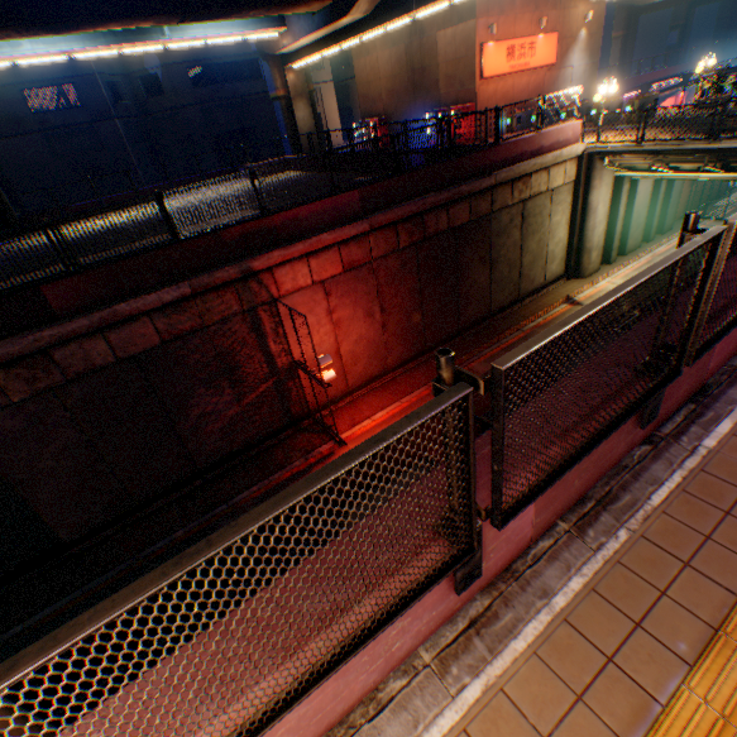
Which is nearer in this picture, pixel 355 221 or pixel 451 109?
pixel 355 221

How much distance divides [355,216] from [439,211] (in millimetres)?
3549

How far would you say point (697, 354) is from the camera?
3.45 m

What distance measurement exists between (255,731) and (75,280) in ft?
35.9

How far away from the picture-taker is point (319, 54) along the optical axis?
2649 centimetres

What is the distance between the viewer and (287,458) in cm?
1367

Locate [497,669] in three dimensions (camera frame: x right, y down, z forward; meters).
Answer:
(0.88, 2.07, 2.73)

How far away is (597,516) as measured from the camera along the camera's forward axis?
11.6ft

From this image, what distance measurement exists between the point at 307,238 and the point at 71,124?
3341cm

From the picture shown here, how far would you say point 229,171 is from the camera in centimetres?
3066

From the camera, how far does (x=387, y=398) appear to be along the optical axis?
15545mm

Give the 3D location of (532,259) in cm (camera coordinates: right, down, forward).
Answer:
(782, -516, 1948)

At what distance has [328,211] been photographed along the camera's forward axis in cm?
1281

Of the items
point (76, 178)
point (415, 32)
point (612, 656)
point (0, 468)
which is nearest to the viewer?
point (612, 656)

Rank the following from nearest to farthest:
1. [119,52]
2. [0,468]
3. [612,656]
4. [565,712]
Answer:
[565,712] < [612,656] < [0,468] < [119,52]

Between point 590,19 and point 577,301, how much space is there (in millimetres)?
21472

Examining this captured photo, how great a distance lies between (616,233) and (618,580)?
2303cm

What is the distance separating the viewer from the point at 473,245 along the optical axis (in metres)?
16.8

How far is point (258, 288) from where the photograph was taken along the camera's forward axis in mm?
12182

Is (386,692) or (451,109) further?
(451,109)

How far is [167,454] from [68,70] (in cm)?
3594

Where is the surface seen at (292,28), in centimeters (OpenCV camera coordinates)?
(-456, -2033, 2469)

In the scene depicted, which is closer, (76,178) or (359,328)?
(359,328)
